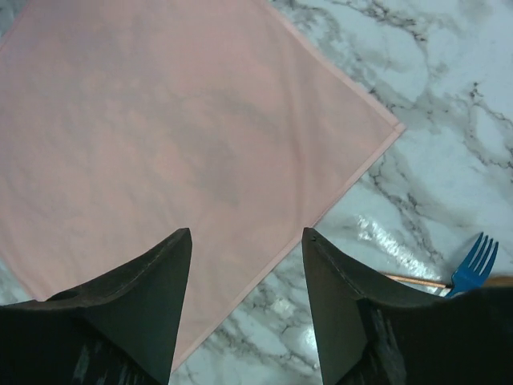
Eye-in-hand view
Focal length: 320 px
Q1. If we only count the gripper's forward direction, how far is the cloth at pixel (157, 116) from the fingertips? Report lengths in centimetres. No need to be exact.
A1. 23 centimetres

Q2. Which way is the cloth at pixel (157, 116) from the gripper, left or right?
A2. Left

